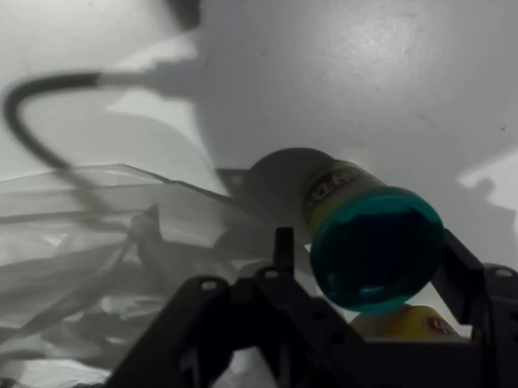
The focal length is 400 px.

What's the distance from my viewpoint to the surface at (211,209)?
174 mm
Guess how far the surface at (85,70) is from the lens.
155 mm
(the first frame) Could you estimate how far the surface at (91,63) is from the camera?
154 mm
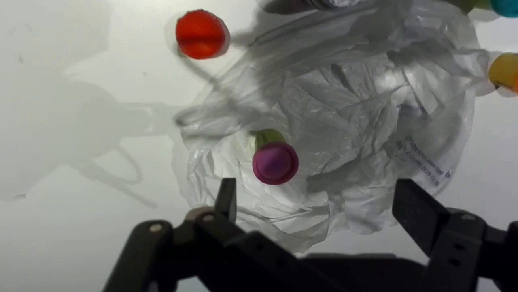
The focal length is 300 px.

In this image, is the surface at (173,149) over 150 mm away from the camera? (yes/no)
yes
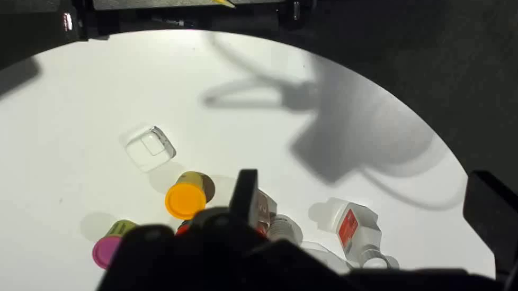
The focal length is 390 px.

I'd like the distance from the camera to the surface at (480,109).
1307 mm
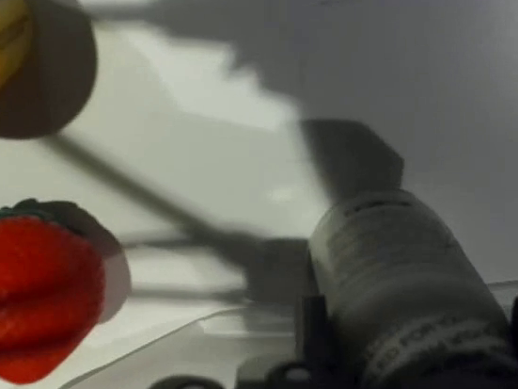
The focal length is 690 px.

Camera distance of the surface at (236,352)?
220 mm
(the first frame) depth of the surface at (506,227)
213 mm
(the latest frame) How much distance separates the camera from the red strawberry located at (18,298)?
183 mm
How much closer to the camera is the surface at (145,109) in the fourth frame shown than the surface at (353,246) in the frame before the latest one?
317 mm
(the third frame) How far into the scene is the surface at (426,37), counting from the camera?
1230 mm
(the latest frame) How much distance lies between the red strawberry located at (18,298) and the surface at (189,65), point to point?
78 mm
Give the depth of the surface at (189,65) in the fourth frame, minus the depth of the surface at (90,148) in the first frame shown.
30 mm
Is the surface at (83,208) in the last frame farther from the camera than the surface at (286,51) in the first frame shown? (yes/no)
yes
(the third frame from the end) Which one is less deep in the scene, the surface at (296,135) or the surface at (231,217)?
the surface at (231,217)
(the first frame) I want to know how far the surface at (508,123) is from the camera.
185 mm
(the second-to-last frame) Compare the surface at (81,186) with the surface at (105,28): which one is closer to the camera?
the surface at (105,28)
